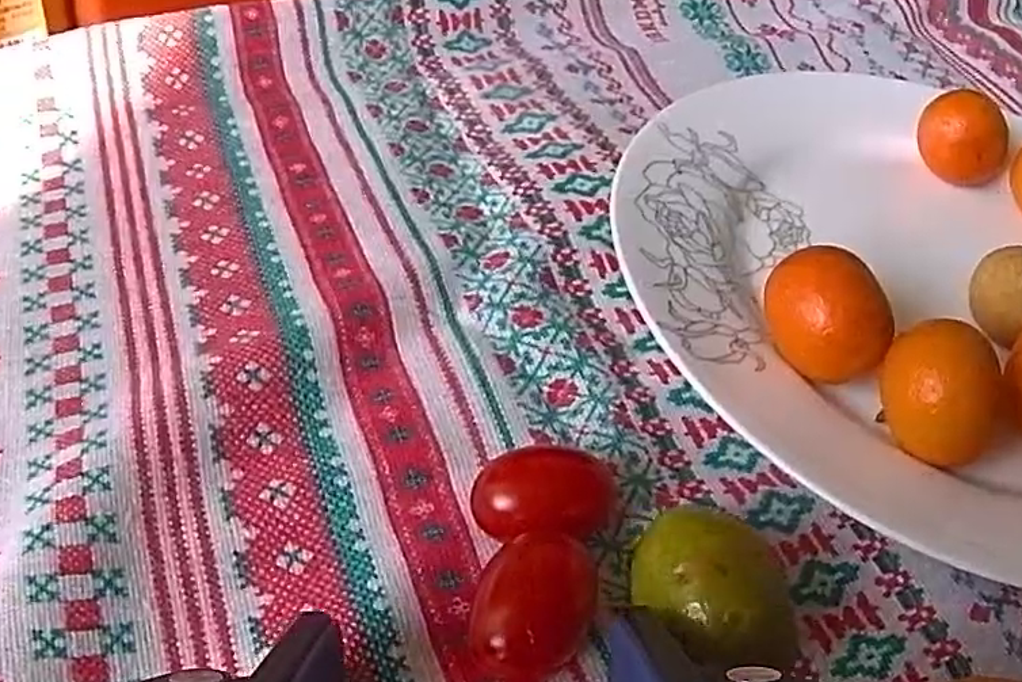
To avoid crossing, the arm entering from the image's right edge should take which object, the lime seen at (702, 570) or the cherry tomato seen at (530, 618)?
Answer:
The lime.
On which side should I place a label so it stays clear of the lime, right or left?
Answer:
Left.
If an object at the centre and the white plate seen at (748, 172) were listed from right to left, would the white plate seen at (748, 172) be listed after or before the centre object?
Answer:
Before.
